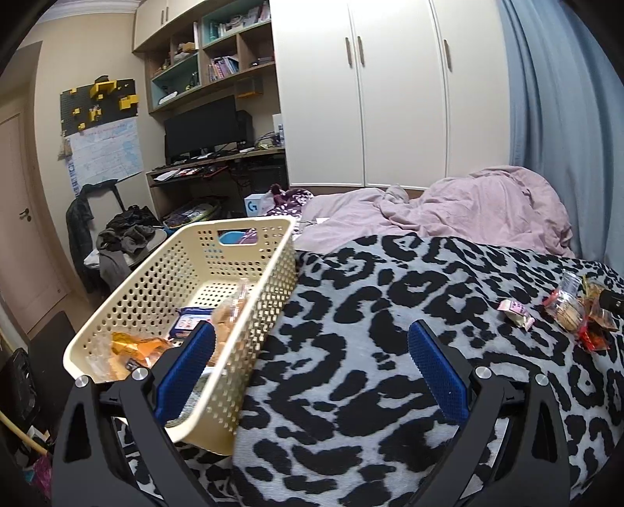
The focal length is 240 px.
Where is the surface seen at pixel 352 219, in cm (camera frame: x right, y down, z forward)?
(14.0, -11.9, 78.0)

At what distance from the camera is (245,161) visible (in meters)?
1.487

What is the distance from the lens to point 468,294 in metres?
0.220

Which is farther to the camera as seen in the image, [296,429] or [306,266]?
[306,266]

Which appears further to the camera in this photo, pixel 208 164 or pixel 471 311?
pixel 208 164

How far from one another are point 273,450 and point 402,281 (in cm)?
21.2

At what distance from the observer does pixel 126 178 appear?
1564 millimetres

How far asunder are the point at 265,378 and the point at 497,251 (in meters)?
0.347

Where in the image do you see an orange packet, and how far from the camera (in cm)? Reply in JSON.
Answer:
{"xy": [137, 349], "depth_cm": 16.2}

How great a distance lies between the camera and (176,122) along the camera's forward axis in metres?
1.609

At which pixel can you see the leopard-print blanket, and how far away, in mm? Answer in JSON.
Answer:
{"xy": [371, 351], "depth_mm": 182}

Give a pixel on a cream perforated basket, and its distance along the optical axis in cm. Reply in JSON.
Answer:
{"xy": [250, 312], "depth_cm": 17.4}

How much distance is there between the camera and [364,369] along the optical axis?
0.168m

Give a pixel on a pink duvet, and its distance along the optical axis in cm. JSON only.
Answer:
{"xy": [449, 211], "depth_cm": 74.4}

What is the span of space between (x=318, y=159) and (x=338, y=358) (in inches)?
49.21

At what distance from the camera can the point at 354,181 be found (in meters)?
1.266

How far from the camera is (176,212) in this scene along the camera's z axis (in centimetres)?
177.3

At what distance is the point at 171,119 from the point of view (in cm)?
160.4

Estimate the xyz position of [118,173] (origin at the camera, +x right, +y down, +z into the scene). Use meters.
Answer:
(-1.632, -0.700, 1.470)

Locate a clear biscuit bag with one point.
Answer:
[230,312]

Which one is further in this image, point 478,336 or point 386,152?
point 386,152

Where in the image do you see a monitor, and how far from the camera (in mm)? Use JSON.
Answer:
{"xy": [203, 129], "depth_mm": 1572}

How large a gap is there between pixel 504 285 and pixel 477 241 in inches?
19.57
